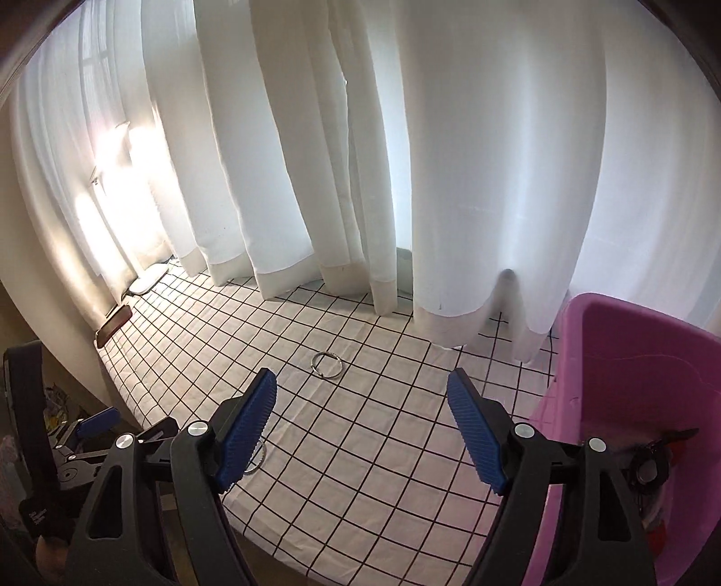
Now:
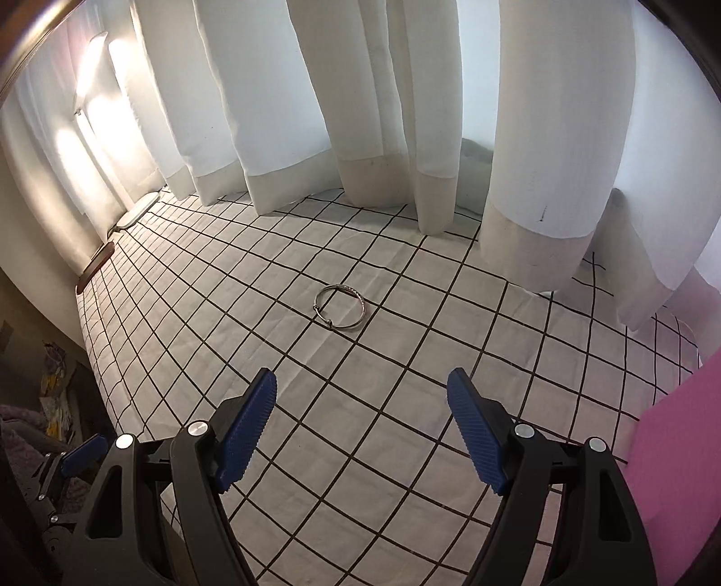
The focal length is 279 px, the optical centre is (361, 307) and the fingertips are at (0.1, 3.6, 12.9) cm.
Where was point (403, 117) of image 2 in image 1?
[361, 242]
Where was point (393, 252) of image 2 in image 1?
[358, 329]
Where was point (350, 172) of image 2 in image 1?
[328, 272]
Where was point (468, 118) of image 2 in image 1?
[403, 235]
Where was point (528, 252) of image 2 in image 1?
[438, 326]
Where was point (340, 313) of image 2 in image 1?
[327, 369]
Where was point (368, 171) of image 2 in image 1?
[341, 272]
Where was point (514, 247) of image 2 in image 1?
[429, 324]
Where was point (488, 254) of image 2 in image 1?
[418, 326]
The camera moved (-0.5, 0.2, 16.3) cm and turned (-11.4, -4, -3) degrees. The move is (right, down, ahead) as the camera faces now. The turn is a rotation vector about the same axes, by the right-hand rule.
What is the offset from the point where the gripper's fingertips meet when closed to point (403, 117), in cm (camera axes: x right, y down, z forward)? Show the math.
Match in image 1: (361, 242)
Lens distortion: too large to triangulate
Depth by eye ~ 20.3 cm
Right of the camera ~ 3.7 cm
Down from the camera ~ -16.9 cm
Offset = (right, down, depth) - fingertips = (3.7, -16.9, 20.3) - (0.1, 3.6, 12.9) = (3.6, -20.5, 7.4) cm
Between the fingers? no
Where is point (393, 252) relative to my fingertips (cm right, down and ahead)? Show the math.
Match in image 1: (358, 329)
Lens distortion: small
Corrected for the turn = (358, 329) rotated by (11.4, 4, 3) degrees = (378, 274)
Disparity in y = 274 - 252 = 22 px
Pixels from centre = 274 - 307 = -33 px
Depth = (focal length * move down - pixels from centre * move ahead) / disparity = (279 * 0.2 - (-33) * 16.3) / 22 = (55.8 - (-537.9)) / 22 = 593.7 / 22 = 27.0 cm
Right of the camera = (x - centre x) * depth / focal length = (393 - 361) * 27.0 / 279 = 3.1 cm
Down from the camera = (y - centre y) * depth / focal length = (252 - 307) * 27.0 / 279 = -5.3 cm
Offset = (right, down, depth) - fingertips = (3.1, -5.3, 27.0) - (0.1, 3.6, 12.9) = (3.0, -8.9, 14.1) cm
Between the fingers? no
